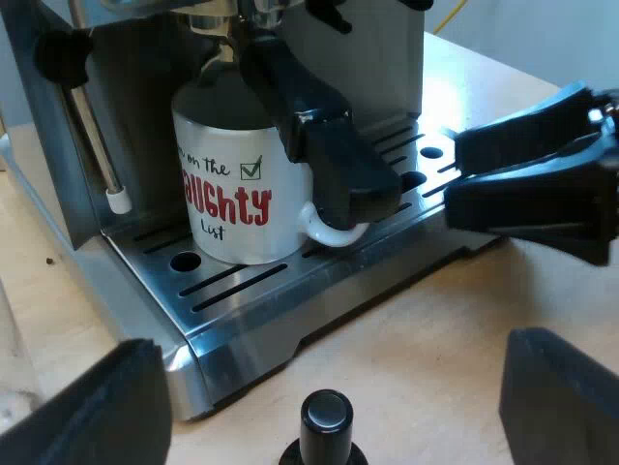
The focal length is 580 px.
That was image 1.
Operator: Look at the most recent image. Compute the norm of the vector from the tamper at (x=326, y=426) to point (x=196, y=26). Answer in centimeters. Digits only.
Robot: 20.1
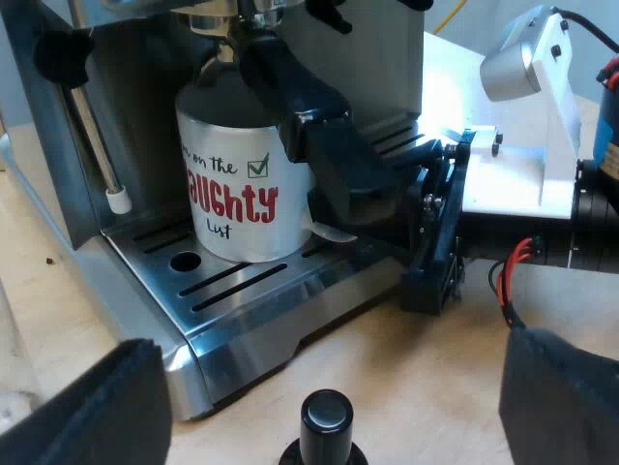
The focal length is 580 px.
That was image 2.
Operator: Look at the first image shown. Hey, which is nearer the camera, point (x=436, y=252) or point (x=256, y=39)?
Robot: point (x=256, y=39)
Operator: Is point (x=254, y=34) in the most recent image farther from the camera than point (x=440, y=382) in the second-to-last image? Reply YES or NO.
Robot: NO
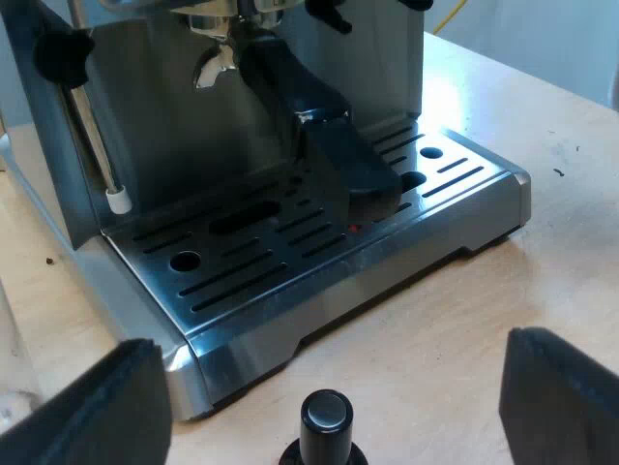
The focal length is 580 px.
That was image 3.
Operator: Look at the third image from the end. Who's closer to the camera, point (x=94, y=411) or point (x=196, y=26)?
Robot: point (x=94, y=411)
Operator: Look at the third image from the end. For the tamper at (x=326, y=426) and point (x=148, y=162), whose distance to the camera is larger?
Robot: point (x=148, y=162)
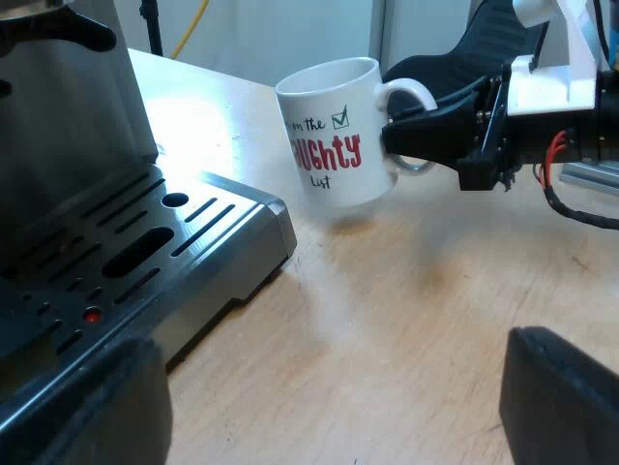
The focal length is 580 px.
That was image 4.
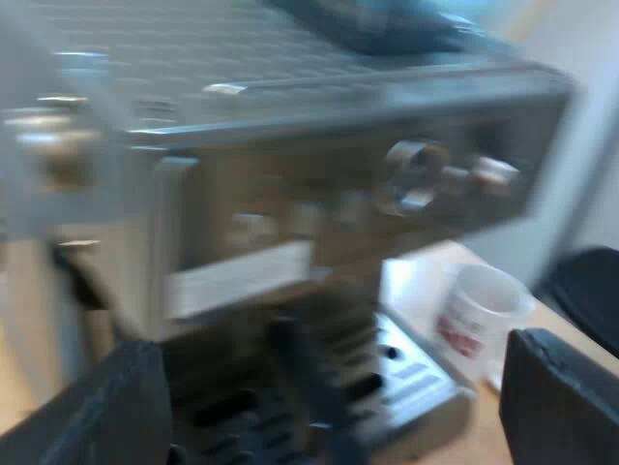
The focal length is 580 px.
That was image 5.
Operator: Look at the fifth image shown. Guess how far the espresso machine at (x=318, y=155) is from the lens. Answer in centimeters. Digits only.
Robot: 25.4
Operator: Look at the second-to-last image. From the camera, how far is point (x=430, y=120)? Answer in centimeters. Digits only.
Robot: 39.8
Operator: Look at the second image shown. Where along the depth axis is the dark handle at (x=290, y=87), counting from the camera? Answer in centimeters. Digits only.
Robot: 23.6
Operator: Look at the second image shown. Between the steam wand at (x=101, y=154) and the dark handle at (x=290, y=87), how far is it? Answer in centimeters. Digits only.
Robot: 15.6
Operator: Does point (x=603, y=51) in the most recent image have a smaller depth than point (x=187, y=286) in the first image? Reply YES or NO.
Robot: NO
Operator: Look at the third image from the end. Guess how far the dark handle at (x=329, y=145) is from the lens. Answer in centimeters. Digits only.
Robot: 21.1
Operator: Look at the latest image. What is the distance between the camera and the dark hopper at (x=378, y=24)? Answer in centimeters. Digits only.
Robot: 33.2
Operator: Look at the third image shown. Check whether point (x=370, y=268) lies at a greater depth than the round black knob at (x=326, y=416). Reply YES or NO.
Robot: YES
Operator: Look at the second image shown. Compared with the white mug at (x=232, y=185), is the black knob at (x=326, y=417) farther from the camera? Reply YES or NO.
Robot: NO
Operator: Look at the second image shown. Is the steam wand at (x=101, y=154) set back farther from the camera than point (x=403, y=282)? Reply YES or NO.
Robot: YES
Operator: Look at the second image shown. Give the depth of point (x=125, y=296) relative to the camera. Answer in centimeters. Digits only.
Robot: 34.3
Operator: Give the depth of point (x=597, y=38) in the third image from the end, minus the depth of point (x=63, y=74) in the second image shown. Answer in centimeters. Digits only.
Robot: 98.4
